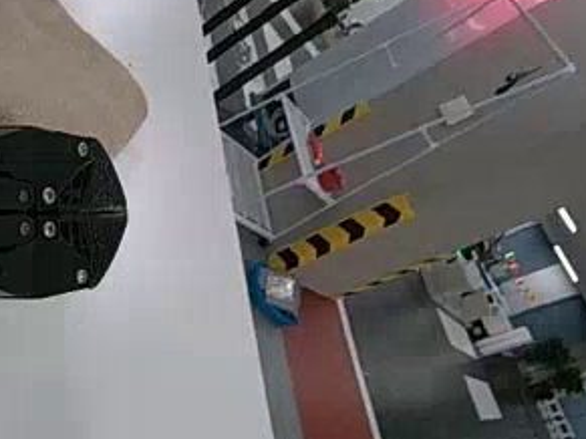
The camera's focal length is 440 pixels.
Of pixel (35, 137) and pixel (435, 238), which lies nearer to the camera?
pixel (35, 137)
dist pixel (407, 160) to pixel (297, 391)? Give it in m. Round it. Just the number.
1.2
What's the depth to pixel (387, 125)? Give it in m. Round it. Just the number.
2.3
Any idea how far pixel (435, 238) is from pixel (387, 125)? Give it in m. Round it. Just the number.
0.7
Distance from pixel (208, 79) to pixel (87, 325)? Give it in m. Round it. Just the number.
0.4
